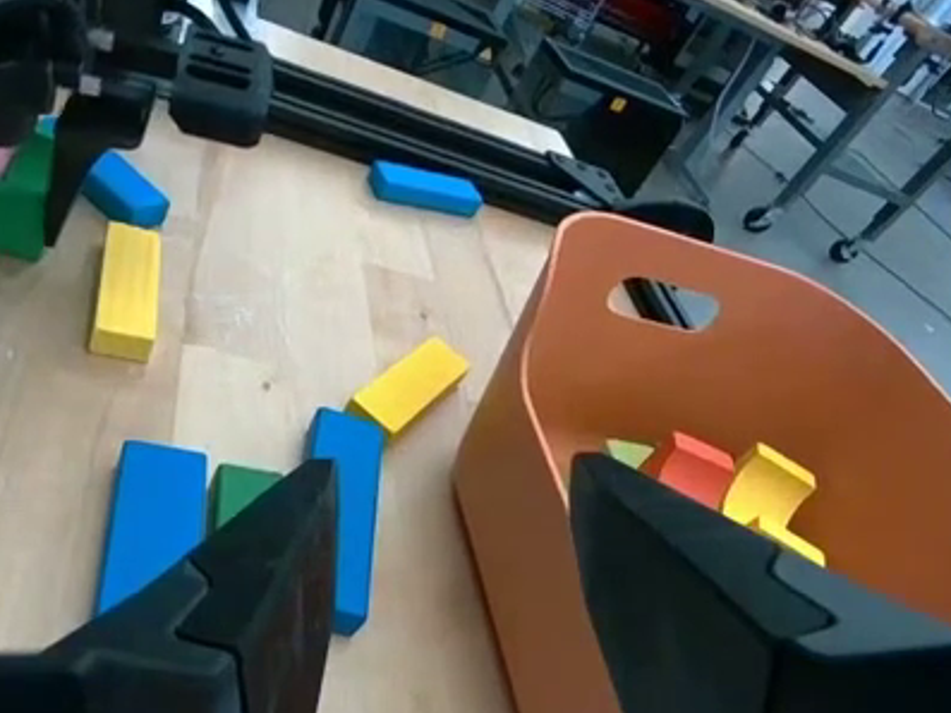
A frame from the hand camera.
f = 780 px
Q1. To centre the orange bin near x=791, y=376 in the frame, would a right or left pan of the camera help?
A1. Right

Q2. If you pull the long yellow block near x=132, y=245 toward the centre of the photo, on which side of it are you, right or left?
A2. Right

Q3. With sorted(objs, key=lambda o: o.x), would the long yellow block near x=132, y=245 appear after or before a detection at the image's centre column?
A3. Before

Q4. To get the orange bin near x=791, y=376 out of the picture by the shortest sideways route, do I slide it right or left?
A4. Right

